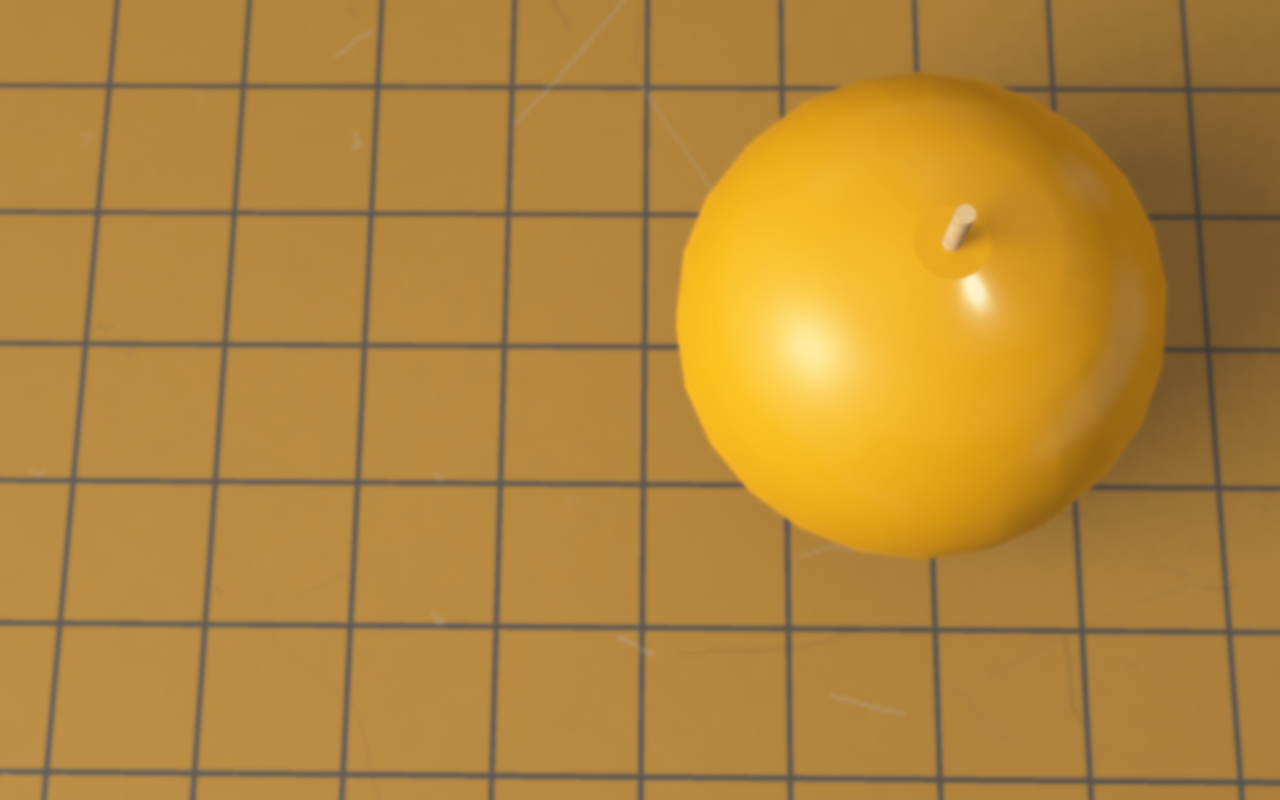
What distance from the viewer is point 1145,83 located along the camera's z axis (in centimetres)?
29.8

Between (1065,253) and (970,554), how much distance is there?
69 mm

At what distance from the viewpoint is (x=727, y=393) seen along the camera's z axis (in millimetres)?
238

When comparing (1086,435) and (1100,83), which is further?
(1100,83)

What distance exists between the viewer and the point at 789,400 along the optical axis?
23.0 centimetres

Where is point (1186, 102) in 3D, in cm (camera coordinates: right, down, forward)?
(9.3, -5.0, 29.7)

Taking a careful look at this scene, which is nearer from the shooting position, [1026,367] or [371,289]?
[1026,367]

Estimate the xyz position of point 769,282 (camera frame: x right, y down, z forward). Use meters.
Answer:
(0.017, -0.015, 0.230)

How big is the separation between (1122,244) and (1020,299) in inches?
0.75

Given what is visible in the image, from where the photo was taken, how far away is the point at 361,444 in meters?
0.284

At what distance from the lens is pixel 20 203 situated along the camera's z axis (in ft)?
0.968

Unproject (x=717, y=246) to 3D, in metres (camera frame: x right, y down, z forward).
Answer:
(0.011, -0.021, 0.240)

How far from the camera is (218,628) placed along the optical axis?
27.7 centimetres

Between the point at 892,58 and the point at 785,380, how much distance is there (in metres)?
0.093

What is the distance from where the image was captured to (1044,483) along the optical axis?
0.765ft

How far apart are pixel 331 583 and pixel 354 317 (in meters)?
0.044

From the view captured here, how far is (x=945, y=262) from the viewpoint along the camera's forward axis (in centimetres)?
22.3

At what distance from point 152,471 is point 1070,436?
146mm

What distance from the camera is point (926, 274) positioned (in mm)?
223

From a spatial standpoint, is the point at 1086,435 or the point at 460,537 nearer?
the point at 1086,435
